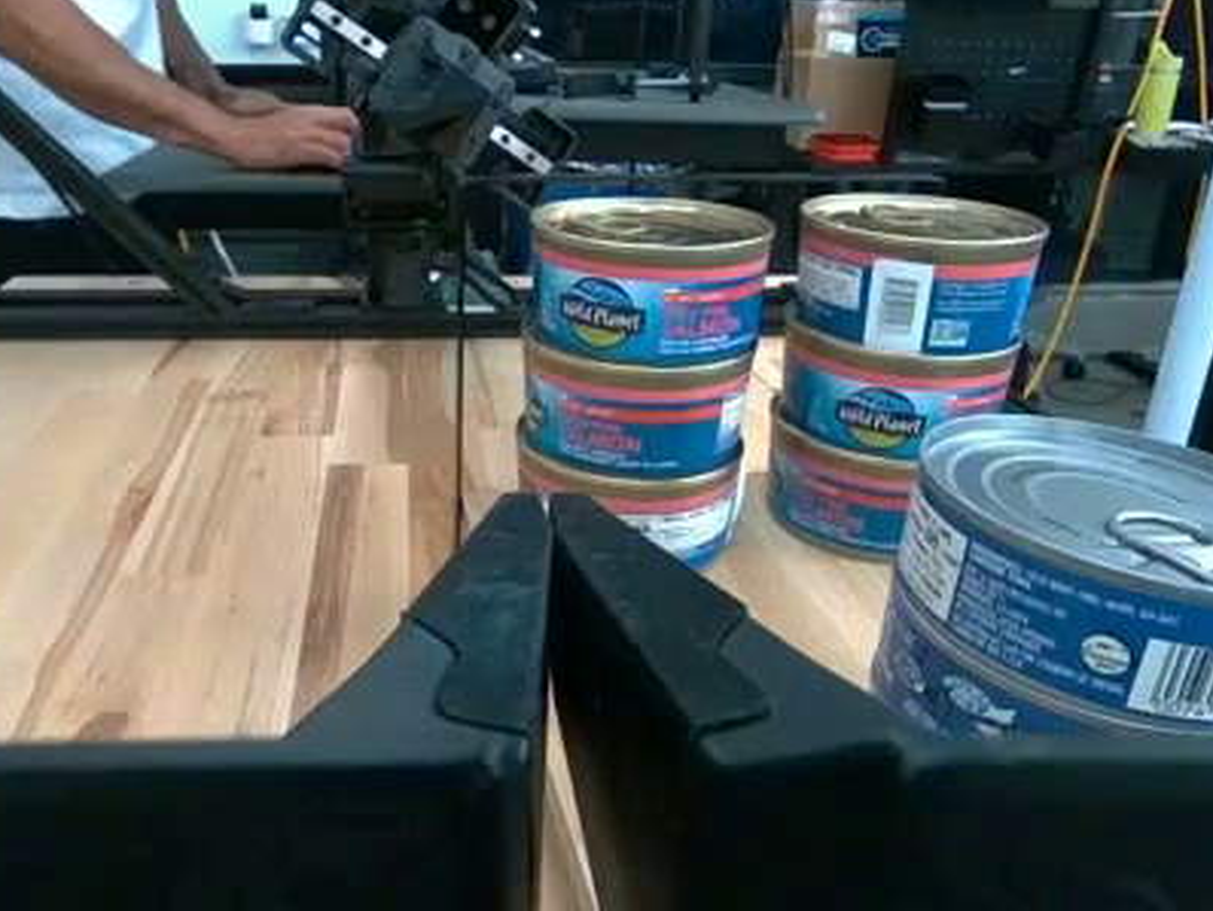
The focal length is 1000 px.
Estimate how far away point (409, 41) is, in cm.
55.1
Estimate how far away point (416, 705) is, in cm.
6.2
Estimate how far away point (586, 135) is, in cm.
104.2
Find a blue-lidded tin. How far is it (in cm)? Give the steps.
Pixel: (644, 421)
Endpoints: (529, 399), (741, 420)
Apparent size = √((741 − 529)² + (420 − 399)²) = 213 px
Real size ≈ 7.9 cm
Distance = focal length × real size ÷ apparent size = 1000 × 7.9 ÷ 213 = 37.1 cm
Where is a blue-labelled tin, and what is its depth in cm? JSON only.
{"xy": [1120, 565], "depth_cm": 19.9}
